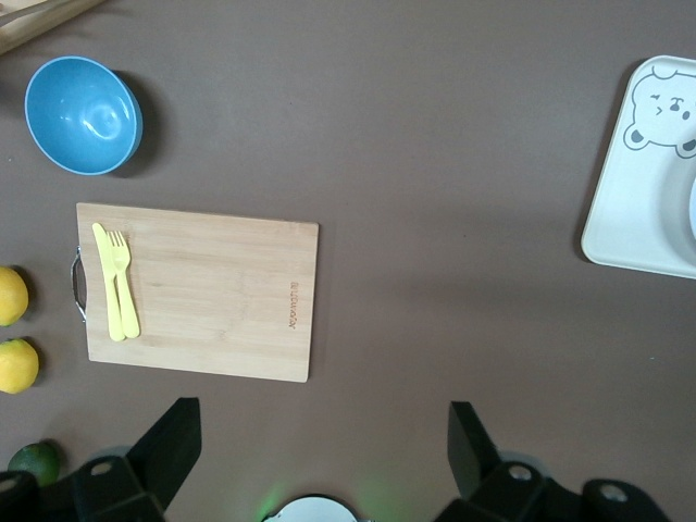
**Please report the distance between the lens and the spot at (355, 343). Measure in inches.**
The photo places the spot at (355, 343) at a depth of 24.6 inches.

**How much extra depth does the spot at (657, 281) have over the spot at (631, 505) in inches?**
The extra depth of the spot at (657, 281) over the spot at (631, 505) is 19.7 inches.

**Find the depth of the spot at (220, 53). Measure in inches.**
The distance between the lens and the spot at (220, 53) is 20.8 inches.

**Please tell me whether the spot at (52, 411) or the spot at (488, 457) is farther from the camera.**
Between the spot at (52, 411) and the spot at (488, 457), the one lying at greater depth is the spot at (52, 411).

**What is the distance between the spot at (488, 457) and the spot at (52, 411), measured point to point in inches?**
In the real scene, the spot at (488, 457) and the spot at (52, 411) are separated by 30.4 inches, point to point.

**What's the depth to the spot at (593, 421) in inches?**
The range from the camera to the spot at (593, 421) is 25.5 inches.

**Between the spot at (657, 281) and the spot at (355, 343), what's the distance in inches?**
The 3D distance between the spot at (657, 281) and the spot at (355, 343) comes to 17.3 inches.

